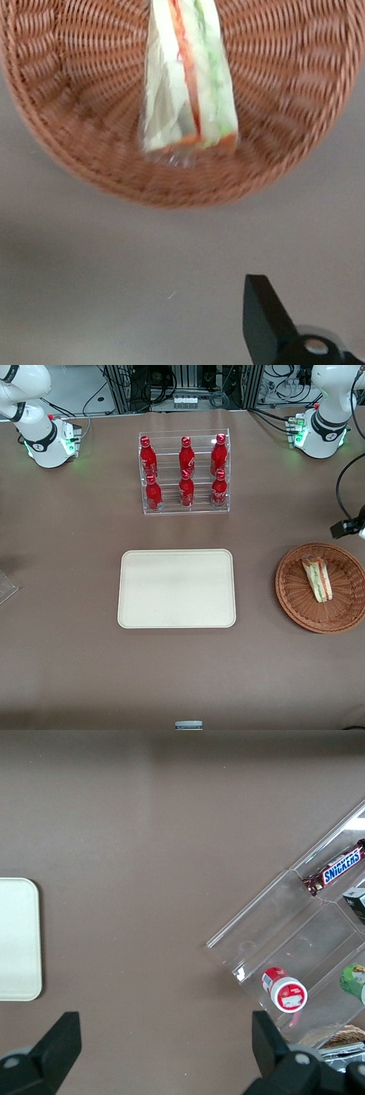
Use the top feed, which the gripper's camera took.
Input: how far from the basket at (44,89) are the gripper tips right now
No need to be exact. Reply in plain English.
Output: The fingertips are 0.26 m from the basket at (44,89).
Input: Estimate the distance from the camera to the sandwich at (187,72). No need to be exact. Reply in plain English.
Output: I'd say 0.31 m.
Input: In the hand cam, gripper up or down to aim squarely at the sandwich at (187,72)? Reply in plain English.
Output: Up, in the image.
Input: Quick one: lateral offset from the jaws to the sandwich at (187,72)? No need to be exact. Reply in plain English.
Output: Roughly 0.04 m to the right.
